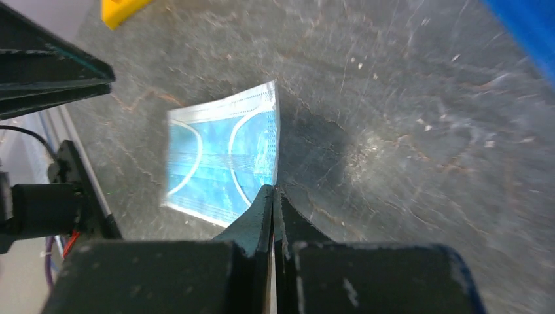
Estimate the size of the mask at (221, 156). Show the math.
Physical span ≈ 11.0 cm
Endpoints: (219, 224), (224, 99)
Span in the image = √((224 − 219)² + (224 − 99)²) = 125 px
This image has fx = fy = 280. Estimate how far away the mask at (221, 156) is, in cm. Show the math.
Distance from the camera = focal length × physical span ÷ span in the image = 280 × 11.0 ÷ 125 = 24.6 cm
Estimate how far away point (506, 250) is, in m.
0.144
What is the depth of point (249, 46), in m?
0.245
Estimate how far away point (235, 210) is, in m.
0.234
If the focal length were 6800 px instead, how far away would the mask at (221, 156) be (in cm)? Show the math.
Distance from the camera = focal length × physical span ÷ span in the image = 6800 × 11.0 ÷ 125 = 598.4 cm
